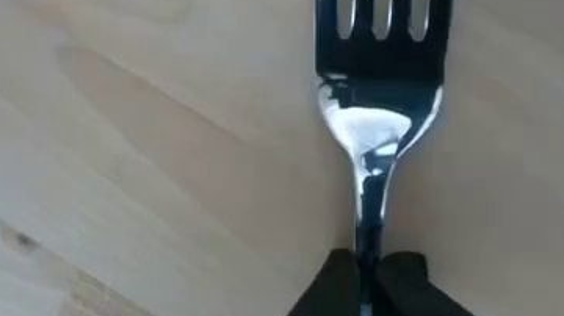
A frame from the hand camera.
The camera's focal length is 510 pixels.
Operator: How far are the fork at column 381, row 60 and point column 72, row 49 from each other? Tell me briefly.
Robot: About 64 millimeters.
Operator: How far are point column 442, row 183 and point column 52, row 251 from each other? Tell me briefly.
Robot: About 88 millimeters.
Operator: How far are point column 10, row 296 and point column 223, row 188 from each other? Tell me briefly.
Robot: About 60 millimeters.
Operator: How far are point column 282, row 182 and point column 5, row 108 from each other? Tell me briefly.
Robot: About 63 millimeters.
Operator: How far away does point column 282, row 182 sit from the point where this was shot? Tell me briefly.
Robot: Its depth is about 105 millimeters.
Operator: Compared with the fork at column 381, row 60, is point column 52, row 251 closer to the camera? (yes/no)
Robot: no
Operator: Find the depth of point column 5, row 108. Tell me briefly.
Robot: 114 millimeters, roughly.
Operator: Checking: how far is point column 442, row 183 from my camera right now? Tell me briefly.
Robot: It's about 98 millimeters away.
